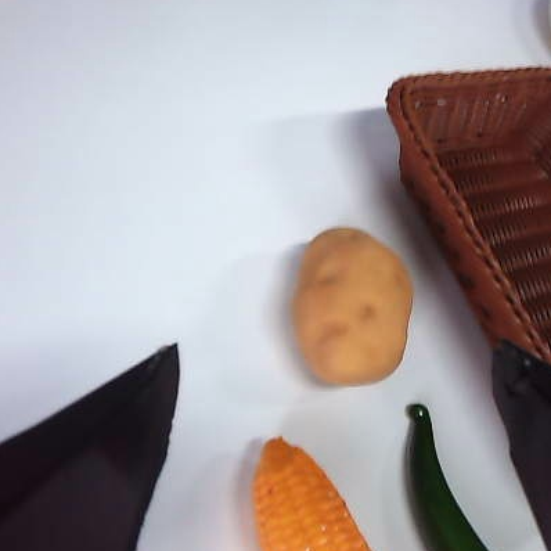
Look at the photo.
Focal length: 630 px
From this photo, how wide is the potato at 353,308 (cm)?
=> Around 6.4 cm across.
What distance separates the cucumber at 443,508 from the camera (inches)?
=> Somewhere near 12.4 in.
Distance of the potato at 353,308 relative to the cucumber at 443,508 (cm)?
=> Around 11.0 cm, point to point.
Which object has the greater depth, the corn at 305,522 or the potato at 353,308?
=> It would be the potato.
